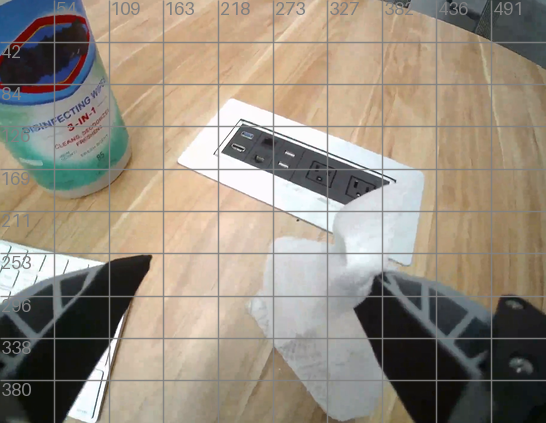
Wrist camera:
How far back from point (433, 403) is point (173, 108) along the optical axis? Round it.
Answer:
approx. 11 inches
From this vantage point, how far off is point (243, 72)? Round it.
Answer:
approx. 15 inches
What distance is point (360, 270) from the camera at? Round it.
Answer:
approx. 4 inches
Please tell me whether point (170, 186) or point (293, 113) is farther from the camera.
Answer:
point (293, 113)
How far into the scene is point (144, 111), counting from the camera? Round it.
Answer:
approx. 13 inches
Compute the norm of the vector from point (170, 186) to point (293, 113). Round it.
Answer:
approx. 7 inches
